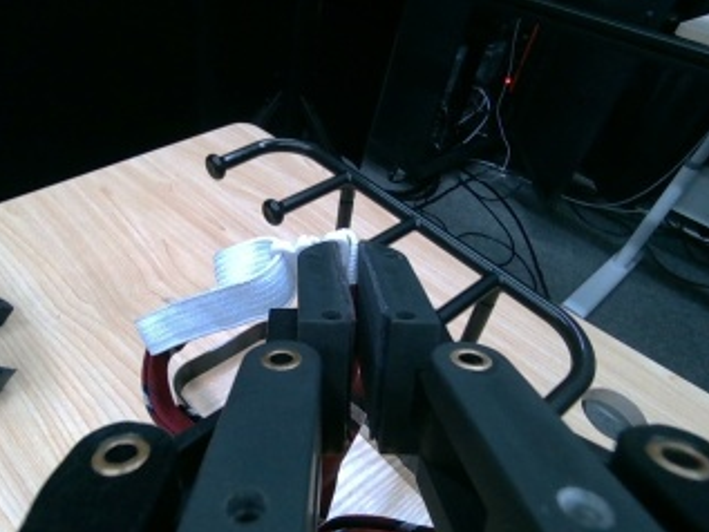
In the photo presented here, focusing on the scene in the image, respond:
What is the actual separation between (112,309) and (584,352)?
1.168ft

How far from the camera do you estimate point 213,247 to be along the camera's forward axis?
46.8cm

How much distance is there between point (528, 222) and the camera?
177.4cm

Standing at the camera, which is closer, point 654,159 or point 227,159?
point 227,159

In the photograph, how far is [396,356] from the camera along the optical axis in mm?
79

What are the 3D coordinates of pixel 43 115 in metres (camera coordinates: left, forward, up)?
(0.698, 1.025, 0.340)

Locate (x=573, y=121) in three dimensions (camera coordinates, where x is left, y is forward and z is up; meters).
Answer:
(-0.645, 1.504, 0.428)

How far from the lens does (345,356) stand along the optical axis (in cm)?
8.0

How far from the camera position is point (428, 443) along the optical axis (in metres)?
0.077

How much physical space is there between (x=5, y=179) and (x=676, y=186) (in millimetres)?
1718

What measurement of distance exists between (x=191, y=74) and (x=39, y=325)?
1.123 m

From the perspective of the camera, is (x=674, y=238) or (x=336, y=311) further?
(x=674, y=238)

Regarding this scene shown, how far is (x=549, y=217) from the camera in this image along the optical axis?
181.8cm

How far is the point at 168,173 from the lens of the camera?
21.61 inches

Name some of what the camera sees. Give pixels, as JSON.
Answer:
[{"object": "red tie", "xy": [153, 401]}, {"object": "white strap", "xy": [220, 291]}]

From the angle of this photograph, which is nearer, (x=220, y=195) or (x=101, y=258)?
(x=101, y=258)

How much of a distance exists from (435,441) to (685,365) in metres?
1.590

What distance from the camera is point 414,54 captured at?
4.795 feet
